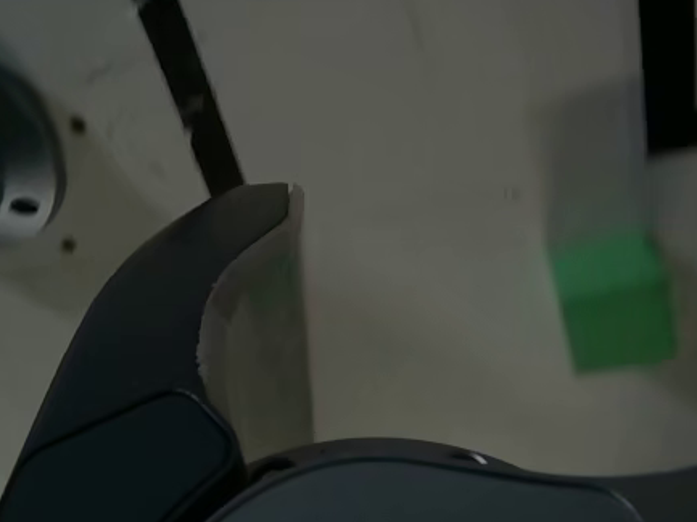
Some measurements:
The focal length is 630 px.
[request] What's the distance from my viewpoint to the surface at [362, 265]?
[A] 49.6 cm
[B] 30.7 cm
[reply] B
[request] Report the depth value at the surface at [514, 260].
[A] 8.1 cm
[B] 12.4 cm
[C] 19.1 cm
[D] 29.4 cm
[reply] D
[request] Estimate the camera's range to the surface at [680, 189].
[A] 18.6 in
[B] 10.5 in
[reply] B
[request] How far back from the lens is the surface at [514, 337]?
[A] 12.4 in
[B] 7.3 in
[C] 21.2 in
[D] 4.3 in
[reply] A
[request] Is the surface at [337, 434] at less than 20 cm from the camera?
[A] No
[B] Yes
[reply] A
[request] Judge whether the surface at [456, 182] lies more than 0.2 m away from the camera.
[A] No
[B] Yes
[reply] B
